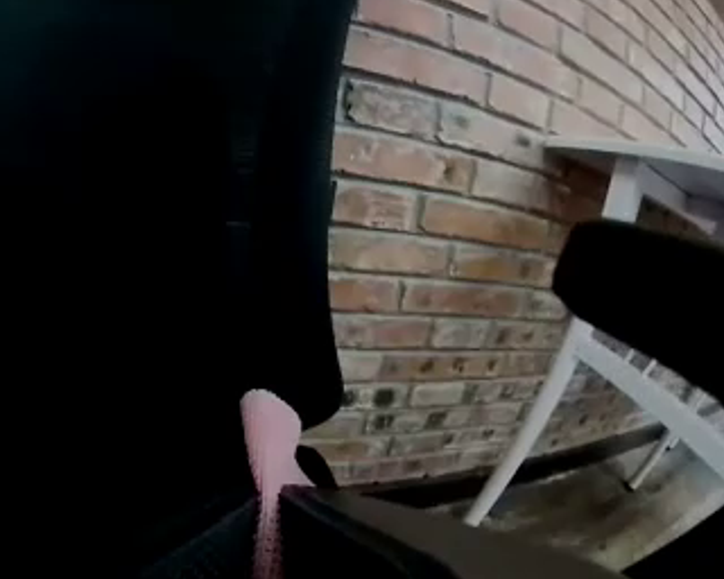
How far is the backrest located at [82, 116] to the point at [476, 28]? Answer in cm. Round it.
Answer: roughly 48 centimetres
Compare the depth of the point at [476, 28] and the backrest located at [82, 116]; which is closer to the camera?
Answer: the backrest located at [82, 116]
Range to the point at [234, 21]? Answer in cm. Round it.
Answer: roughly 20 centimetres
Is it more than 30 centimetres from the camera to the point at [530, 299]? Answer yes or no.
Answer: yes
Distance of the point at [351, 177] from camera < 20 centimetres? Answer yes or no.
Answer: no
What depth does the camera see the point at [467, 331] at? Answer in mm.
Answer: roughly 578 millimetres
